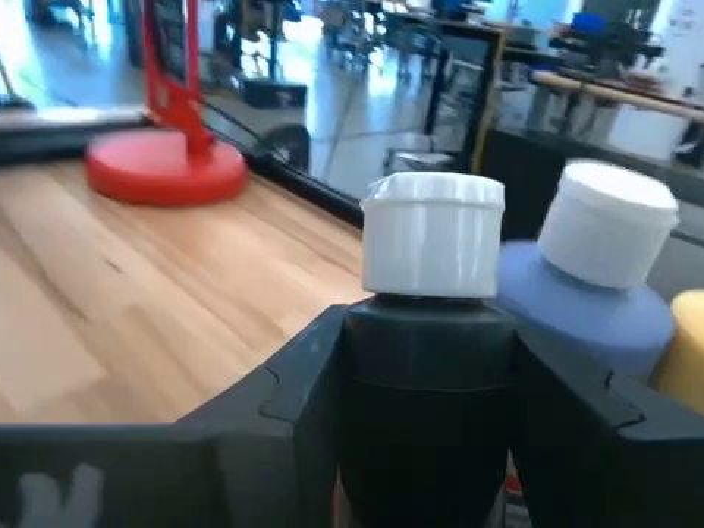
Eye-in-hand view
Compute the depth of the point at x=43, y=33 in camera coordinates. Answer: 473 cm
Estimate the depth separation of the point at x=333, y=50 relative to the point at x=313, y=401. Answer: 436 cm
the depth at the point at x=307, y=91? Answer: 417 cm
